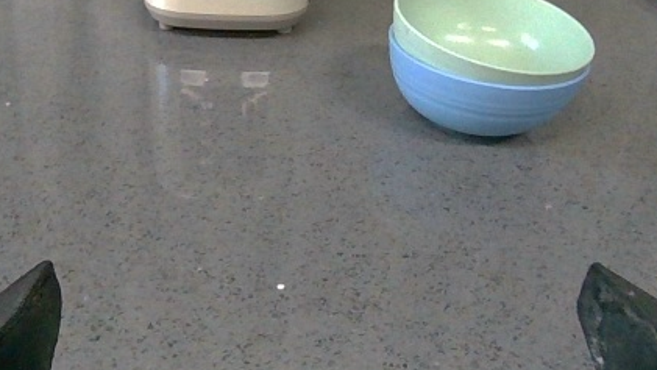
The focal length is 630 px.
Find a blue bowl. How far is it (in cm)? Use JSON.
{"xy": [493, 110], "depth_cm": 39.2}
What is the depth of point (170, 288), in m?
0.30
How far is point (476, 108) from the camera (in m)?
0.40
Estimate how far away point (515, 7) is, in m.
0.47
